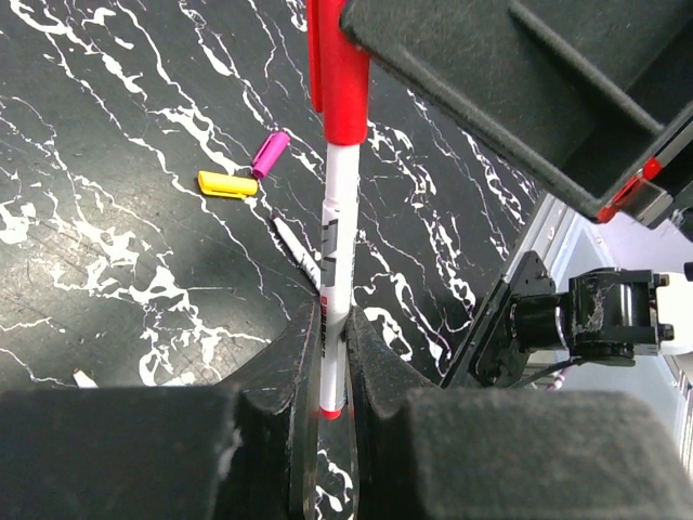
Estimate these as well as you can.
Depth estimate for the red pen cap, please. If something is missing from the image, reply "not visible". 95 millimeters
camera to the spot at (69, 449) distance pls 31 millimeters
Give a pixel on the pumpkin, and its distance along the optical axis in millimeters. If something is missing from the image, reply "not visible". not visible
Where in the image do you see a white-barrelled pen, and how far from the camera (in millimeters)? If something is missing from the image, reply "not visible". (338, 217), 119 millimeters
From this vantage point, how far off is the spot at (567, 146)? 112 millimeters
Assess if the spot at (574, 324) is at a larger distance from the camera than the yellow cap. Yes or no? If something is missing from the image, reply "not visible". Yes
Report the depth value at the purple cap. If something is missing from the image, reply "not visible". 322 millimeters
